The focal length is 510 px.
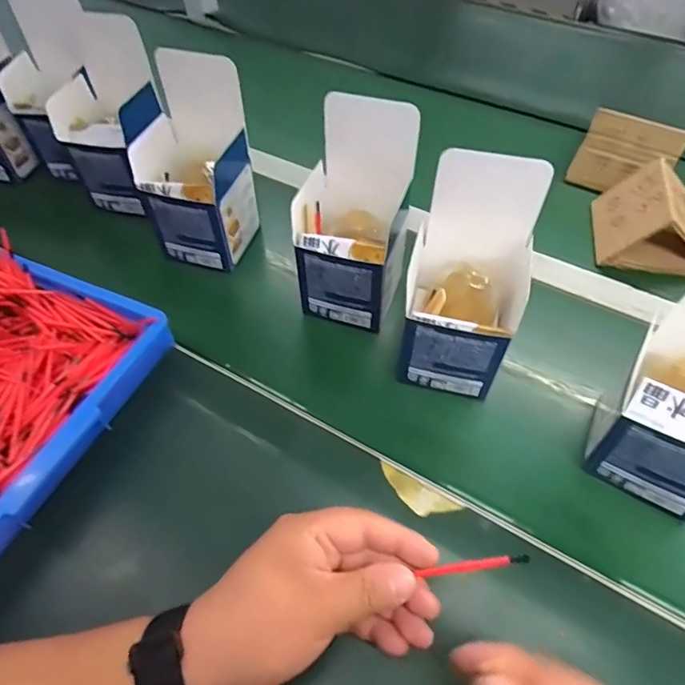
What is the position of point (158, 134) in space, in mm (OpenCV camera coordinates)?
(-181, -205, 503)

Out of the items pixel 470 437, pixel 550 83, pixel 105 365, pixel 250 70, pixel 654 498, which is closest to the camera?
pixel 654 498

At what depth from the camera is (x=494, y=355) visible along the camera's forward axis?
1.315 feet

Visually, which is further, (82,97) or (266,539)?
(82,97)

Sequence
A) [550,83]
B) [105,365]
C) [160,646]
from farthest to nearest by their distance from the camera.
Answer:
[550,83]
[105,365]
[160,646]

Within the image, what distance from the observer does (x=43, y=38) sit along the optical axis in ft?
2.05

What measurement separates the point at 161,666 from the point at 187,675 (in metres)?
0.01

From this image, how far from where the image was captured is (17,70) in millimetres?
599

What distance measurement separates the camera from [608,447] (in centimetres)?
37.7

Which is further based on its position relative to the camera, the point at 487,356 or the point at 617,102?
the point at 617,102

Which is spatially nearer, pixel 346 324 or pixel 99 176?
pixel 346 324

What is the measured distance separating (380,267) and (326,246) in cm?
5.0

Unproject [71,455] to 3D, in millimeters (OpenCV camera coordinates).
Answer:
(-206, 86, 388)

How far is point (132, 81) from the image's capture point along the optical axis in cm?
63.2

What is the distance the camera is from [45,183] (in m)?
0.68

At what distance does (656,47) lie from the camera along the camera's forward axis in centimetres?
83.5

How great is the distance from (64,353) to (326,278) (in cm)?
23.6

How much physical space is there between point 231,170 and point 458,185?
21.9 cm

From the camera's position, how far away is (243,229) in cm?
55.2

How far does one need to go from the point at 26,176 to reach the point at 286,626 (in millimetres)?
656

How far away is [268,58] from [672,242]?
33.54 inches

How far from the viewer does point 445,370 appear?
0.43 metres

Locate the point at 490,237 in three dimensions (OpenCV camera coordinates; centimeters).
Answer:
(11.9, -8.5, 41.1)
